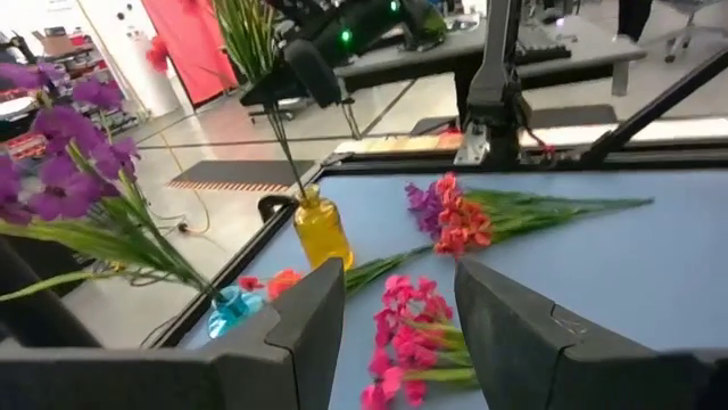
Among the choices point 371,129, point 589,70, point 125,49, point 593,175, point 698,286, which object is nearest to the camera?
point 698,286

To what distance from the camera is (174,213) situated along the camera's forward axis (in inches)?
114.06

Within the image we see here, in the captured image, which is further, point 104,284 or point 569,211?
point 104,284

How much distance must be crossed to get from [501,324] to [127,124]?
20.596ft

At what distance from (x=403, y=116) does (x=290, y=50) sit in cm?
313.0

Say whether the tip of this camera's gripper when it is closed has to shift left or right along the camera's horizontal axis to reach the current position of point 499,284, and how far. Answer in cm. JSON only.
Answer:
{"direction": "right", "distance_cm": 2.1}

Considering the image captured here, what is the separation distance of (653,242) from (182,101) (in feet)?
19.943

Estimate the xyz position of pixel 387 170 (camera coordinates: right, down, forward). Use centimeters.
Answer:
(4.1, -7.7, 75.2)

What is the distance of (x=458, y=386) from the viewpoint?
0.347 meters

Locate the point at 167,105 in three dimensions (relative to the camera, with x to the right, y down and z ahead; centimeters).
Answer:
(-293.1, -151.2, 537.6)

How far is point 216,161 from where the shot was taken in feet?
11.997

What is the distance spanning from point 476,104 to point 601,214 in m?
0.250

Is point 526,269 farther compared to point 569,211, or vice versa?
point 569,211

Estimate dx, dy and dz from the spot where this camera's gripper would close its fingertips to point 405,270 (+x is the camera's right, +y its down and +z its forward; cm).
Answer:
(4.2, 6.5, 39.1)

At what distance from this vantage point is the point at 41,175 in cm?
24.6

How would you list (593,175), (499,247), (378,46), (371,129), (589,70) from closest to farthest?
(499,247) < (593,175) < (589,70) < (378,46) < (371,129)

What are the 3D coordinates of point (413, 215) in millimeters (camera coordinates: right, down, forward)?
(76, 12, 604)

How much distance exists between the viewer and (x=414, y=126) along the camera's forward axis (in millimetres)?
3099

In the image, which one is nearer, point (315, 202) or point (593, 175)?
point (315, 202)

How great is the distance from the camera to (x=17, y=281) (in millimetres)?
1019

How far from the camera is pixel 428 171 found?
2.338ft

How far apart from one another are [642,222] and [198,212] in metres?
2.850

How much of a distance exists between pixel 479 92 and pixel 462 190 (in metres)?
0.163

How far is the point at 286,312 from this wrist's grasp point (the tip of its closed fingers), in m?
0.046

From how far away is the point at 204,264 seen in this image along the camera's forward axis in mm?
2206

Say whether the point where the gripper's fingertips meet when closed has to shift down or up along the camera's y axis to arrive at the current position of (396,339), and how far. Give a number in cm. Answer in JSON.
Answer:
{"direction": "down", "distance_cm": 11.1}

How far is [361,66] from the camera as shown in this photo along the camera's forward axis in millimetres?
1021
